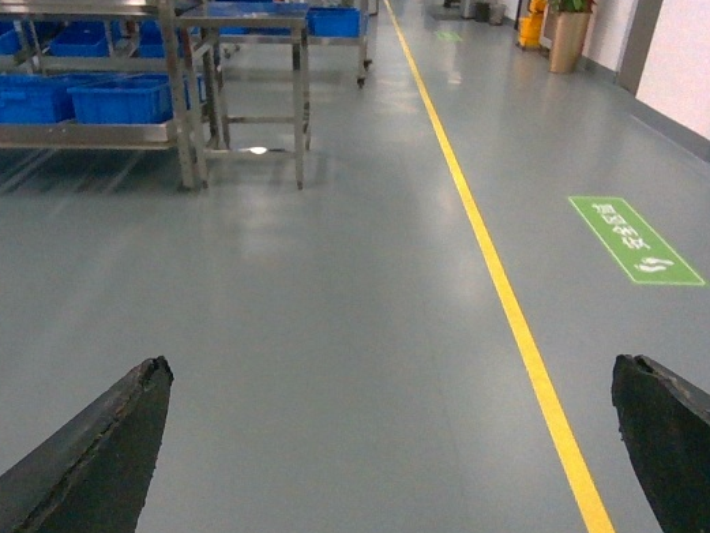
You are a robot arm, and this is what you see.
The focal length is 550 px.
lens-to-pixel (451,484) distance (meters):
1.26
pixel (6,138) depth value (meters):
2.33
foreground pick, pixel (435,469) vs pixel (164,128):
pixel (435,469)
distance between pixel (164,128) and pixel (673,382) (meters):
2.48
